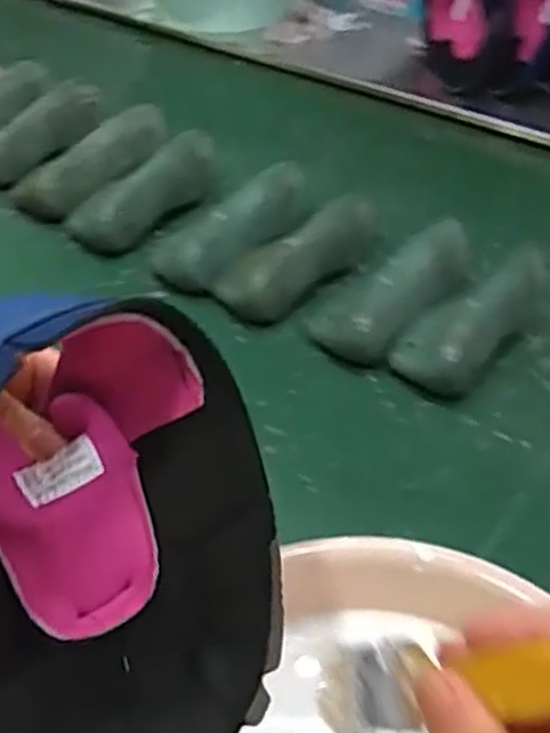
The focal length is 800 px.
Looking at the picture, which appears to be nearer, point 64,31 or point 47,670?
point 47,670

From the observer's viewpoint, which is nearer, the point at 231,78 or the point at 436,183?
the point at 436,183

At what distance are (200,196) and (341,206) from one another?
0.236 m

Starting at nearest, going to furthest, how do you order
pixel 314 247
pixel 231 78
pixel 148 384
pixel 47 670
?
1. pixel 47 670
2. pixel 148 384
3. pixel 314 247
4. pixel 231 78

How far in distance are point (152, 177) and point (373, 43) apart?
1.748ft

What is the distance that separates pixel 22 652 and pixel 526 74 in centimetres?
117.5

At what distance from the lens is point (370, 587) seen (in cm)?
46.7

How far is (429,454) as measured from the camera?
2.404 ft

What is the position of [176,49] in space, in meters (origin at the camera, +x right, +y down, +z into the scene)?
(-0.166, -0.534, 1.441)

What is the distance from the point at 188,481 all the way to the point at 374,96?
1029 mm

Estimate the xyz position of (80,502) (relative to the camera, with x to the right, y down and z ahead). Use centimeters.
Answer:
(-8.0, 5.6, 32.7)

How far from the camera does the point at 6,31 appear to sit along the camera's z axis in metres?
1.470

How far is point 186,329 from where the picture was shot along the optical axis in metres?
0.327

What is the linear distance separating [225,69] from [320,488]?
2.988ft

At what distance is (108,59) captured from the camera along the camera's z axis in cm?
141.3

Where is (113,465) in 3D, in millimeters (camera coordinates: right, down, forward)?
(-69, 43, 343)

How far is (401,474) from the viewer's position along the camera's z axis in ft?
2.335

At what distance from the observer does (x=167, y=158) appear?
3.337 ft

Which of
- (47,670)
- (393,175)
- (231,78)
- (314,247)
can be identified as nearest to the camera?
(47,670)

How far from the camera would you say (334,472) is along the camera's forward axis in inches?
27.94

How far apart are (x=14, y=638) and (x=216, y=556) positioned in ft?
0.300

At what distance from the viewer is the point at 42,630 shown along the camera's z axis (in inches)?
12.76
